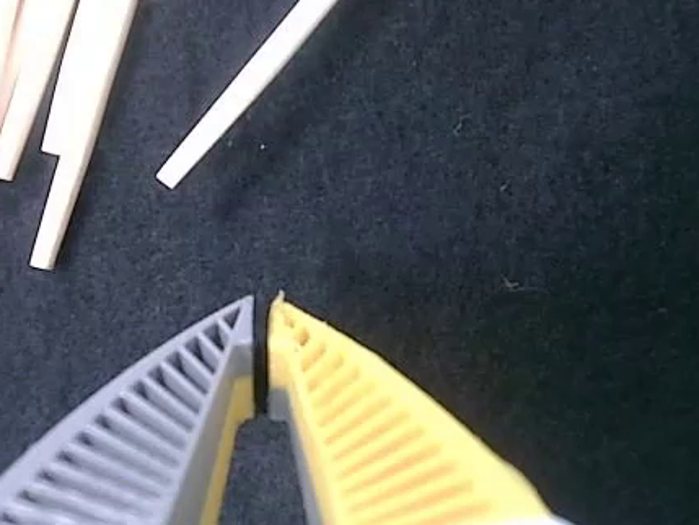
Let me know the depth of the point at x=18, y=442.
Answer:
15 cm
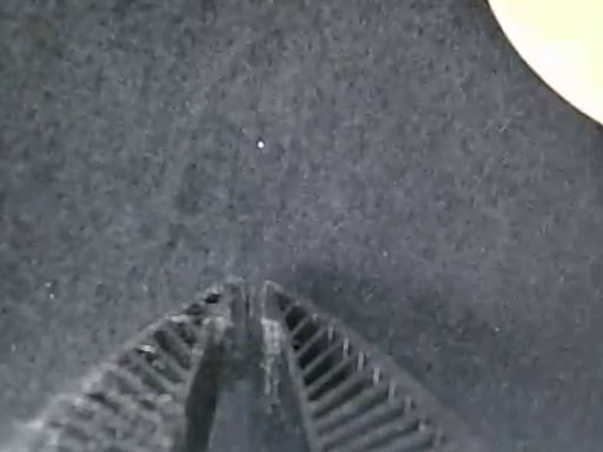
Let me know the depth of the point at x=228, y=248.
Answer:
13 cm
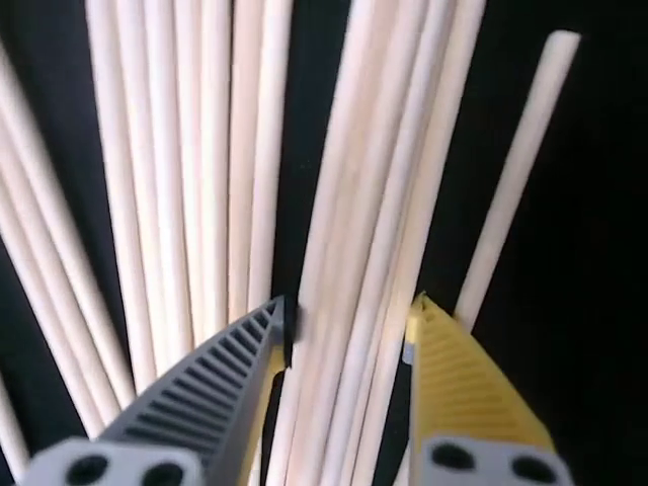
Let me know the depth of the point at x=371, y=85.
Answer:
11 cm
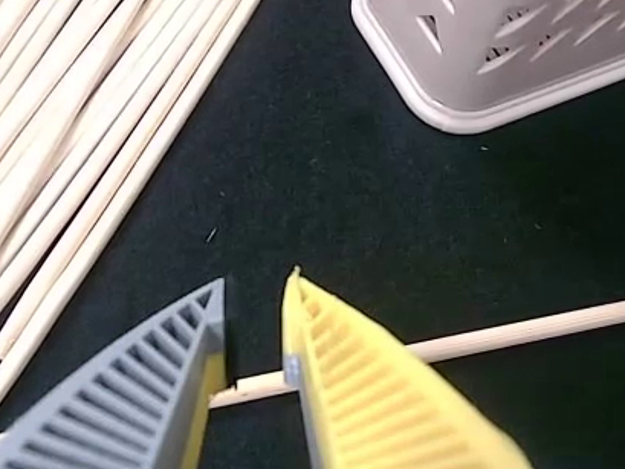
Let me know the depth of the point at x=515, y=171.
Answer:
22 cm
